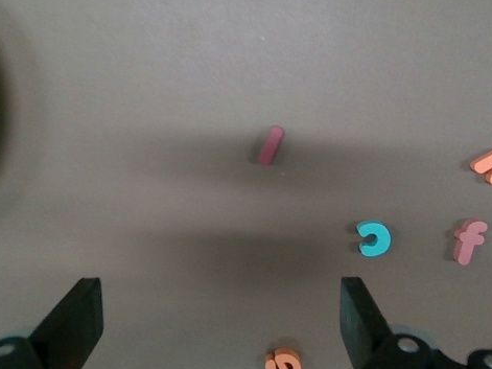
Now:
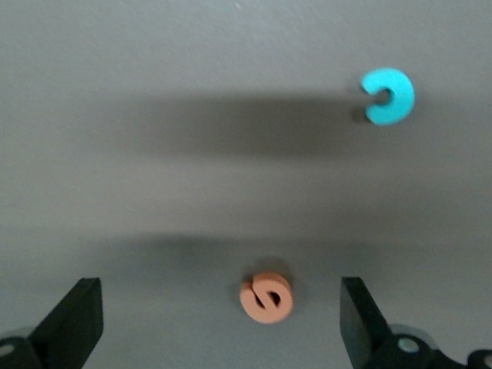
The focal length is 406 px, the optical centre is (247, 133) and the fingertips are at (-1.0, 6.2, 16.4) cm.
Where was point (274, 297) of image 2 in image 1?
[289, 366]
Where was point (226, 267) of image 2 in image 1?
[256, 342]
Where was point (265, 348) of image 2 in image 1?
out of view
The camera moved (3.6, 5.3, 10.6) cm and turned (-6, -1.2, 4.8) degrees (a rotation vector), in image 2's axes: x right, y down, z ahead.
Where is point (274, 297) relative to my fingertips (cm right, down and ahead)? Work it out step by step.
Same point in image 1: (289, 366)
Lens distortion: small
With the camera's turn undone = (289, 366) rotated by (6, 1.2, -4.8) degrees = (312, 309)
Parallax in x = 312 - 274 = 38 px
Pixels from centre = 312 - 247 = 65 px
Depth = (focal length × move right - pixels from centre × move ahead) / parallax = (406 × 3.6 - 65 × 10.6) / 38 = (1461.6 - 689) / 38 = 772.6 / 38 = 20.3 cm
Right of the camera = (x - centre x) × depth / focal length = (274 - 247) × 20.3 / 406 = 1.4 cm
Down from the camera = (y - centre y) × depth / focal length = (297 - 133) × 20.3 / 406 = 8.2 cm
From the fingertips = (right, down, depth) - fingertips = (1.4, 8.2, 20.3) - (-1.0, 6.2, 16.4) = (2.4, 2.0, 3.9) cm
If I closed now, would that point be between the fingertips? no
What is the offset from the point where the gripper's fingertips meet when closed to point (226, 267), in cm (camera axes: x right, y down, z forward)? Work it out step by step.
Same point in image 1: (256, 342)
Lens distortion: small
With the camera's turn undone = (256, 342) rotated by (6, 1.2, -4.8) degrees = (279, 289)
Parallax in x = 279 - 226 = 53 px
Pixels from centre = 279 - 247 = 32 px
Depth = (focal length × move right - pixels from centre × move ahead) / parallax = (406 × 3.6 - 32 × 10.6) / 53 = (1461.6 - 339.2) / 53 = 1122.4 / 53 = 21.2 cm
Right of the camera = (x - centre x) × depth / focal length = (226 - 247) × 21.2 / 406 = -1.1 cm
Down from the camera = (y - centre y) × depth / focal length = (267 - 133) × 21.2 / 406 = 7.0 cm
From the fingertips = (right, down, depth) - fingertips = (-1.1, 7.0, 21.2) - (-1.0, 6.2, 16.4) = (-0.1, 0.8, 4.8) cm
If I closed now, would that point be between the fingertips? no
